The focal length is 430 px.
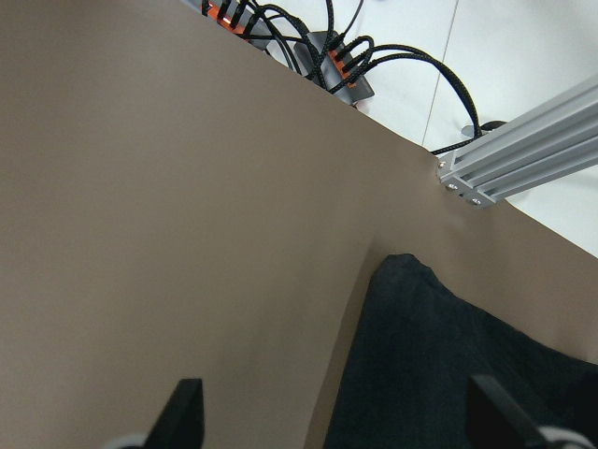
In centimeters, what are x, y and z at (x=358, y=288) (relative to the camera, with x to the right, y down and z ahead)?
(5.1, 5.4, 37.9)

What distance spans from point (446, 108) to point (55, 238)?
50.8 centimetres

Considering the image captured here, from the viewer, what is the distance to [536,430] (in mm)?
113

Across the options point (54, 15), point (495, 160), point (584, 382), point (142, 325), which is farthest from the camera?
point (584, 382)

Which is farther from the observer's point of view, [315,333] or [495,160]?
[495,160]

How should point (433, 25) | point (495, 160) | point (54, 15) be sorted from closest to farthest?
point (54, 15) → point (495, 160) → point (433, 25)

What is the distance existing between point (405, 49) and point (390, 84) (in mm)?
106

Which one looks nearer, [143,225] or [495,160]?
[143,225]

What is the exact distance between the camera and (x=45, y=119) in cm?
31.2

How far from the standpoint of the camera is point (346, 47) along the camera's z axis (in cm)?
48.4

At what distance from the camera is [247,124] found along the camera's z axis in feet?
1.234

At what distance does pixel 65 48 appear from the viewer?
332 mm

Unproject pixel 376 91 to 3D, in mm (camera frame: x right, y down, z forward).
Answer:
(98, -173, 555)

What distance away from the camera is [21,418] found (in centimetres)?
25.6

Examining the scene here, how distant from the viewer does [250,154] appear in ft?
1.215

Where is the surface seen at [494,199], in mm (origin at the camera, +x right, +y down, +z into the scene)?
(198, -27, 441)

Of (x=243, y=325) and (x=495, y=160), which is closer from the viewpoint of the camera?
(x=243, y=325)

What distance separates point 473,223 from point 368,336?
0.180 m

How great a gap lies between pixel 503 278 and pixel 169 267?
1.092 ft

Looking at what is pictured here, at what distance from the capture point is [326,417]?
0.335 m

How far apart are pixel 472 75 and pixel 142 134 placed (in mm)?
512

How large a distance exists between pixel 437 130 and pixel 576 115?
0.270 m

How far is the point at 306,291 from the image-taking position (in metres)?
0.357
